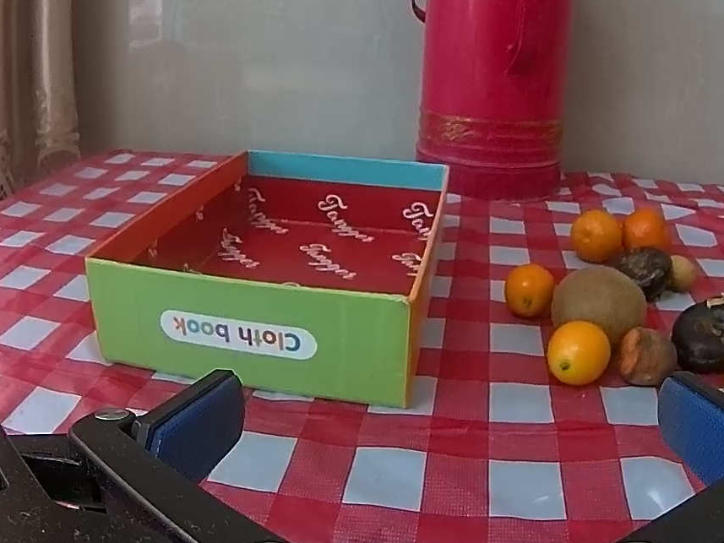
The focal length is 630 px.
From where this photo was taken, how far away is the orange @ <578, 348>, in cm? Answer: 28.0 centimetres
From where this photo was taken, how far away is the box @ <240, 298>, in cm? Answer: 24.6 centimetres
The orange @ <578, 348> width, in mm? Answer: 30 millimetres
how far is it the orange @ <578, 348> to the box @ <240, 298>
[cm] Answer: 14.9 centimetres
